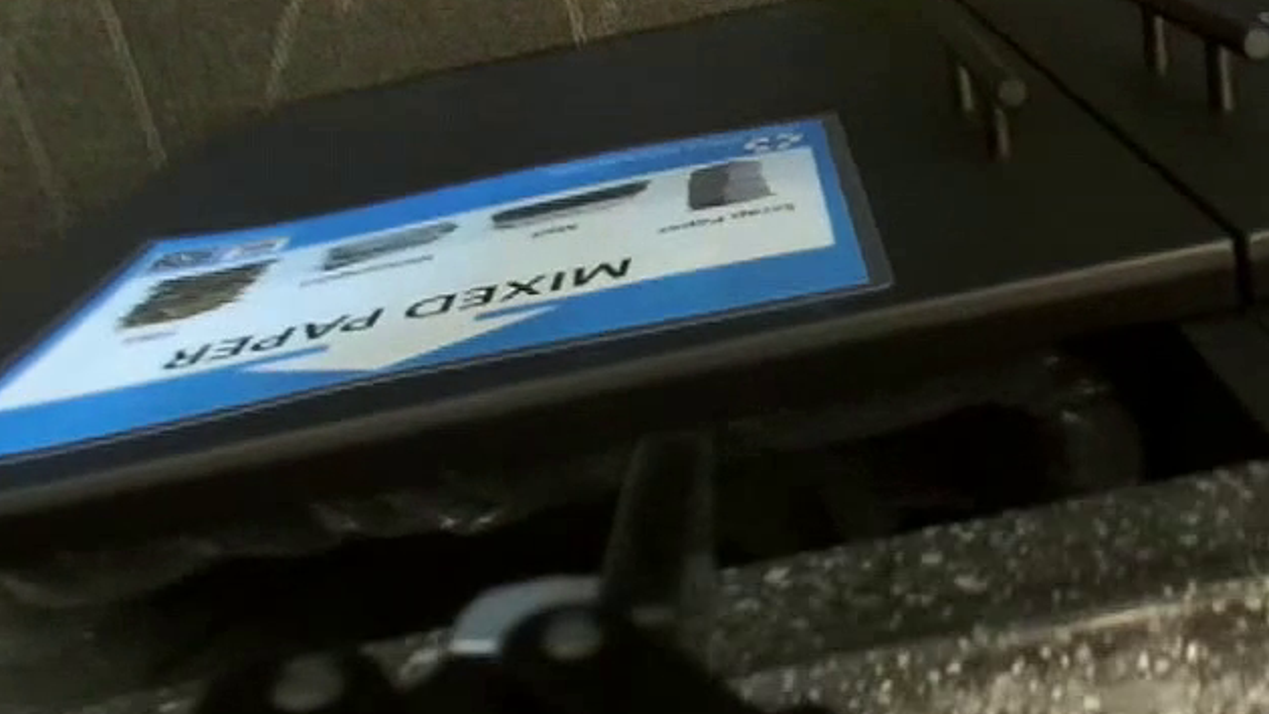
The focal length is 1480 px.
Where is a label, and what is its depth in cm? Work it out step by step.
Pixel: (569, 253)
Endpoints: (16, 363), (856, 195)
Apparent size = sqrt((856 - 16)^2 + (363 - 195)^2) = 857 px
True size: about 28.8 cm
Distance = focal length * true size / apparent size = 1480 * 28.8 / 857 = 49.7 cm
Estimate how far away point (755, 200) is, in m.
0.516
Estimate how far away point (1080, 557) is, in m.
0.230
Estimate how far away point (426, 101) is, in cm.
86.2
